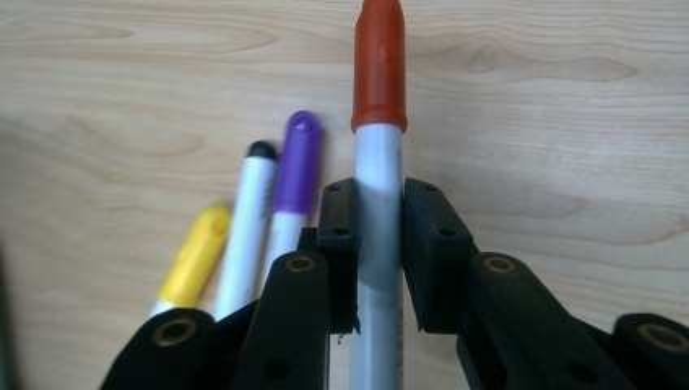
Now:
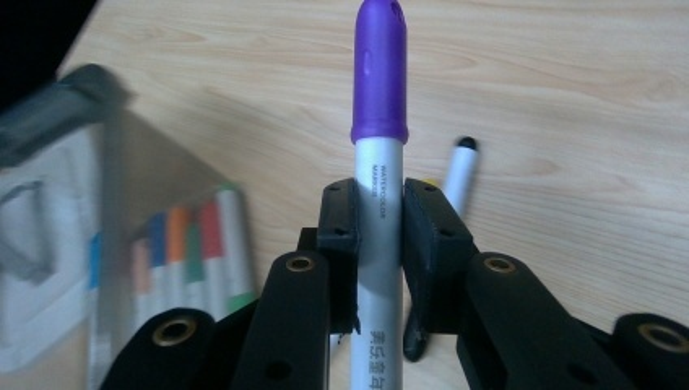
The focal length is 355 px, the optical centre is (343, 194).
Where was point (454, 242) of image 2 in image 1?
on the gripper
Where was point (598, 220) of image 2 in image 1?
hidden
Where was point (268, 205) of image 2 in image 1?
[33, 259]
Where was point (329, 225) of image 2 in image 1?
on the gripper
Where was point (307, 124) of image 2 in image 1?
[79, 139]
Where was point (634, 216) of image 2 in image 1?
hidden
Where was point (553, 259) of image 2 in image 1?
hidden
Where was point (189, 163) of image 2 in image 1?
out of view
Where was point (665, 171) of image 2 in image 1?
[490, 162]
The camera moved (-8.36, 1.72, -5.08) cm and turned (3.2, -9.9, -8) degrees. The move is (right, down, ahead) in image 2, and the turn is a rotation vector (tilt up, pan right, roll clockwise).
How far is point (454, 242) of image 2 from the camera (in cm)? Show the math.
Match in image 1: it moves with the camera, so can't triangulate
Estimated depth ≈ 7.4 cm
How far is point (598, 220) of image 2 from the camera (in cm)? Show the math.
Match in image 1: hidden, so can't triangulate
Estimated depth ≈ 19.0 cm
